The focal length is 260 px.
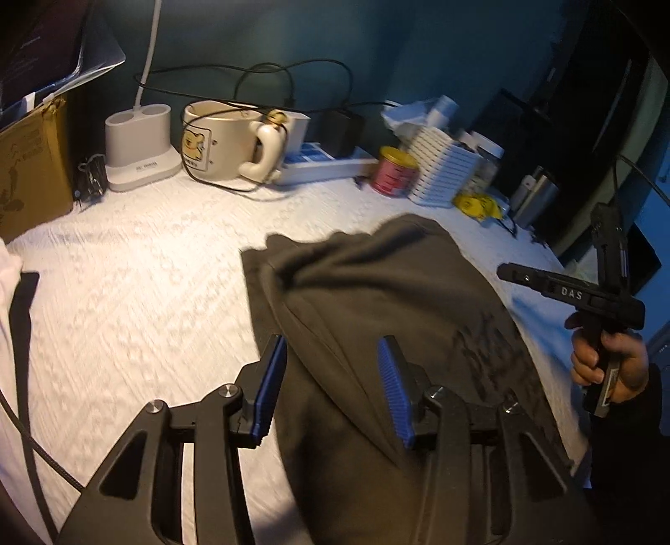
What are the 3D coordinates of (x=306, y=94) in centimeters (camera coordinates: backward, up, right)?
(-27.5, 24.1, -3.5)

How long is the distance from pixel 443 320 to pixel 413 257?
68 mm

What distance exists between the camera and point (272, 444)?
12.8cm

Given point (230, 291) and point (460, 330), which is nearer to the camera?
point (230, 291)

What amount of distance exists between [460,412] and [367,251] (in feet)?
0.544

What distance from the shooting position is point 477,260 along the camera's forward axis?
1.091ft

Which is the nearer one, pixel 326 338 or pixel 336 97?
pixel 326 338

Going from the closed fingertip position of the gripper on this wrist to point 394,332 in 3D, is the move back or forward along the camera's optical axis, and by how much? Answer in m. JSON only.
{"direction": "forward", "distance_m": 0.051}

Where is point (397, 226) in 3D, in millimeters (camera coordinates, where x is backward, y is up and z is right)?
(-254, 52, 66)

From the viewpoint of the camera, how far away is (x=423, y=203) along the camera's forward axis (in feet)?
1.241

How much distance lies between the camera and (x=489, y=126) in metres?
0.506

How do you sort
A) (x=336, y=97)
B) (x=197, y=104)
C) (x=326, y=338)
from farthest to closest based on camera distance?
1. (x=336, y=97)
2. (x=197, y=104)
3. (x=326, y=338)

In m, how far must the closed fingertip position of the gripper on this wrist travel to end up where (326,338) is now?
0.034

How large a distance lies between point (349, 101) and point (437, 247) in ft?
0.767

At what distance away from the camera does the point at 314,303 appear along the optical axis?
18.0cm

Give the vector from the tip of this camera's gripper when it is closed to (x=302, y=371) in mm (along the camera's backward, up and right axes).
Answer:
(-26, -25, -19)

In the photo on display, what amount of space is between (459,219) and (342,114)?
259mm

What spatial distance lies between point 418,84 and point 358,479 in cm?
46.3

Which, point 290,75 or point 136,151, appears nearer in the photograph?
point 136,151

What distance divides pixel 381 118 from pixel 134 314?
1.327ft

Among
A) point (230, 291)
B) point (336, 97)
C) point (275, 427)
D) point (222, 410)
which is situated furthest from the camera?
point (336, 97)

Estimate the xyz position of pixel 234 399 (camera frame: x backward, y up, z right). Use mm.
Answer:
(-73, -40, -32)

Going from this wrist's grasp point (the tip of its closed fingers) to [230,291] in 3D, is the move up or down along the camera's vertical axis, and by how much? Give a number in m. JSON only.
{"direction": "up", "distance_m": 0.024}

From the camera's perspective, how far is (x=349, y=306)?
184 mm

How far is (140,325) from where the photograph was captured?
141mm

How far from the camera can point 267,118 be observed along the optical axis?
23.7 cm

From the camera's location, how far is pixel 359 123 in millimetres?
308
